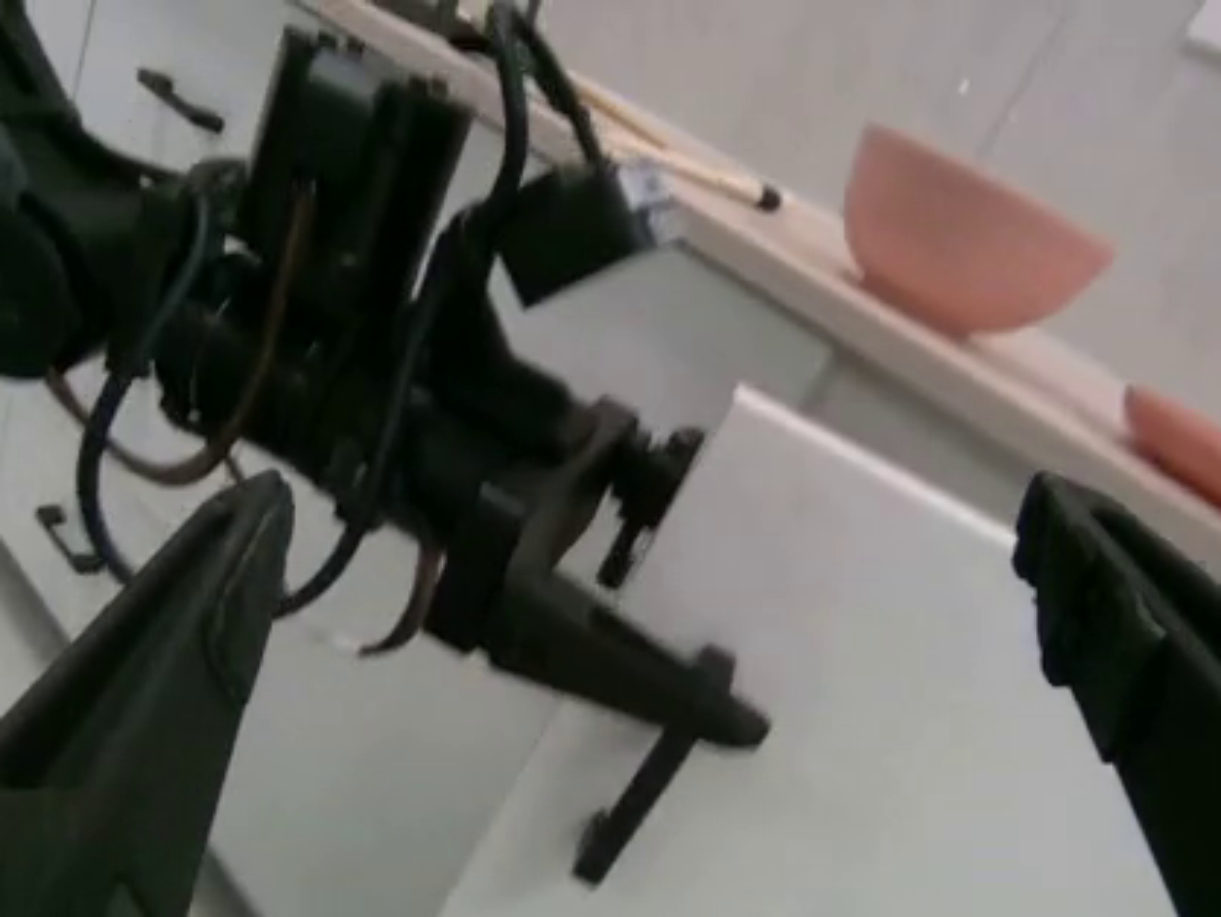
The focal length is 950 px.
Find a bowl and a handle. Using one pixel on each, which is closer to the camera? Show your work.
Bowl: at (971, 258), depth ≈ 46.2 cm
Handle: at (153, 83), depth ≈ 82.0 cm
Compare the depths: 46.2 < 82.0
Closer to the camera: bowl
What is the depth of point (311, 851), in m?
0.768
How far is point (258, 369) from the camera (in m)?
0.266
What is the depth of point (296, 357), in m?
0.271
